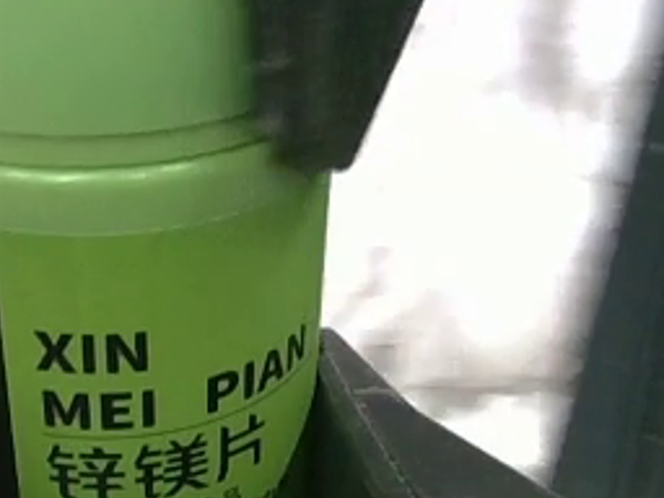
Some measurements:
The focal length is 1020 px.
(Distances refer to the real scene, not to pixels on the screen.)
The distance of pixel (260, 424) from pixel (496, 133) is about 13 in.
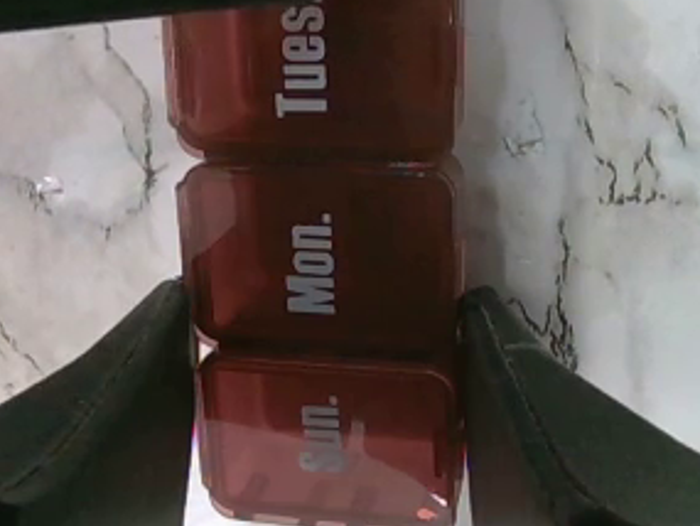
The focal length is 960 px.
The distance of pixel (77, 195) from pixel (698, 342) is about 4 in.
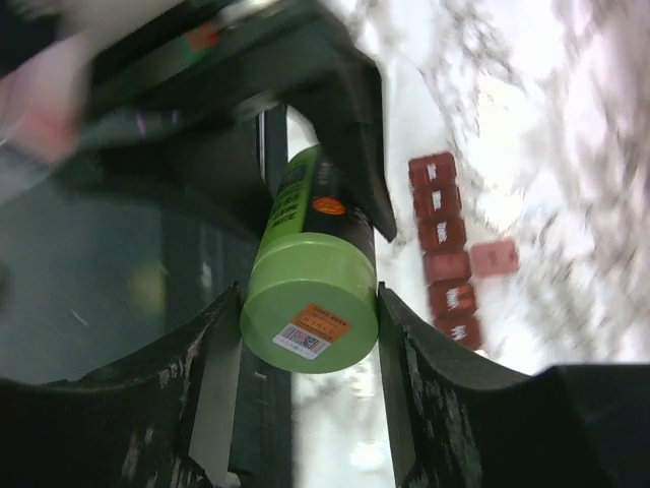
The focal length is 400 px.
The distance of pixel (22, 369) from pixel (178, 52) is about 23 in.
